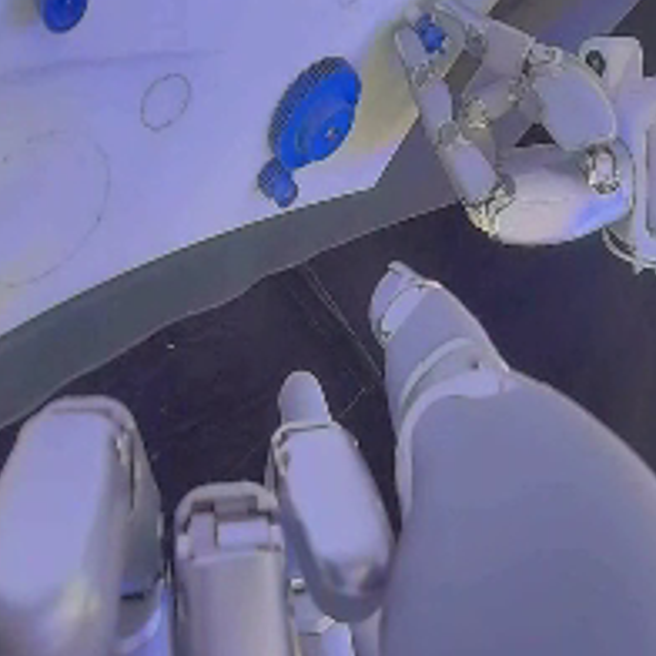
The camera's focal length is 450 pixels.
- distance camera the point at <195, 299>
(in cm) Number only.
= 34.3
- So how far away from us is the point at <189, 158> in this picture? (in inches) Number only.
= 9.0
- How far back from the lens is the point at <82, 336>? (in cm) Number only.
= 25.5
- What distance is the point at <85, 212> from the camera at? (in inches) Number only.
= 7.7
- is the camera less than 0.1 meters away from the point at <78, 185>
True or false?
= False
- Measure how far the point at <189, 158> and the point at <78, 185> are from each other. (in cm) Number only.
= 6.0
